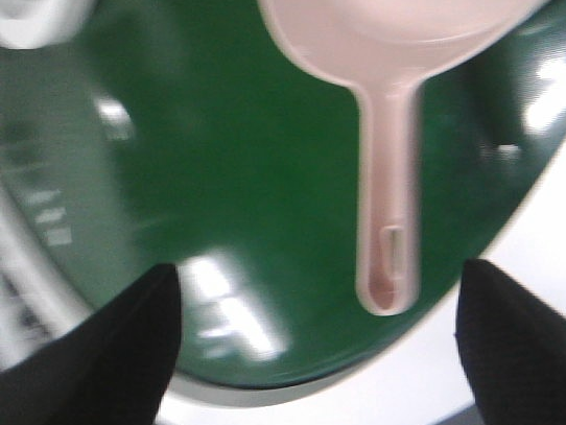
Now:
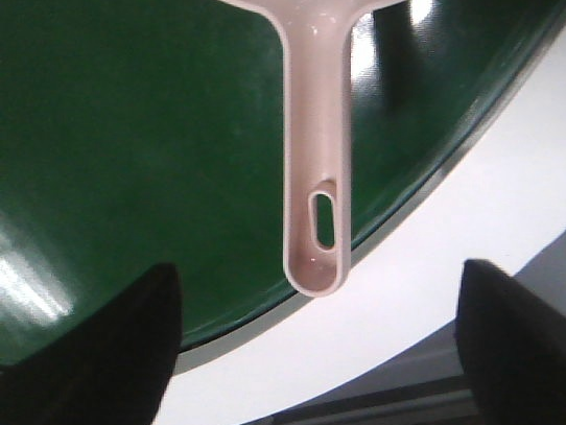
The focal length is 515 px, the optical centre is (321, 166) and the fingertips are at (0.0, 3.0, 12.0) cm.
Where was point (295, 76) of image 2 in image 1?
[375, 134]
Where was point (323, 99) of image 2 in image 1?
[396, 151]
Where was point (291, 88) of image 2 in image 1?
[373, 143]
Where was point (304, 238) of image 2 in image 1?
[382, 265]
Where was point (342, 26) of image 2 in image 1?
[409, 91]
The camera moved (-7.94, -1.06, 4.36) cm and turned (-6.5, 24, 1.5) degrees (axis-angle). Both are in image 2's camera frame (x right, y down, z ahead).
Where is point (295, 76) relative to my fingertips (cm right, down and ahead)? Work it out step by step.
Match in image 1: (375, 134)
Lens distortion: small
With the camera's turn undone = (375, 134) rotated by (6.5, -24, -1.5) degrees = (151, 72)
Shift in x = 151 - 295 = -144 px
Pixels from centre = 151 - 321 = -170 px
Depth = (focal length * move right - pixels from centre * move ahead) / shift = (515 * (-7.94) - (-170) * 4.36) / (-144) = (-4089.1 - (-741.2)) / (-144) = -3347.9 / (-144) = 23.2 cm
Right of the camera = (x - centre x) * depth / focal length = (295 - 321) * 23.2 / 515 = -1.2 cm
Down from the camera = (y - centre y) * depth / focal length = (76 - 166) * 23.2 / 515 = -4.1 cm
Offset = (right, down, depth) - fingertips = (-1.2, -4.1, 23.2) - (0.0, 3.0, 12.0) = (-1.2, -7.1, 11.2) cm
Between the fingers? no
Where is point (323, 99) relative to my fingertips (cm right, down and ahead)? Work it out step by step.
Match in image 1: (396, 151)
Lens distortion: small
With the camera's turn undone = (396, 151) rotated by (6.5, -24, -1.5) degrees = (174, 91)
Shift in x = 174 - 323 = -149 px
Pixels from centre = 174 - 321 = -147 px
Depth = (focal length * move right - pixels from centre * move ahead) / shift = (515 * (-7.94) - (-147) * 4.36) / (-149) = (-4089.1 - (-640.92)) / (-149) = -3448.18 / (-149) = 23.1 cm
Right of the camera = (x - centre x) * depth / focal length = (323 - 321) * 23.1 / 515 = 0.1 cm
Down from the camera = (y - centre y) * depth / focal length = (99 - 166) * 23.1 / 515 = -3.0 cm
Offset = (right, down, depth) - fingertips = (0.1, -3.0, 23.1) - (0.0, 3.0, 12.0) = (0.1, -6.0, 11.1) cm
Between the fingers? no
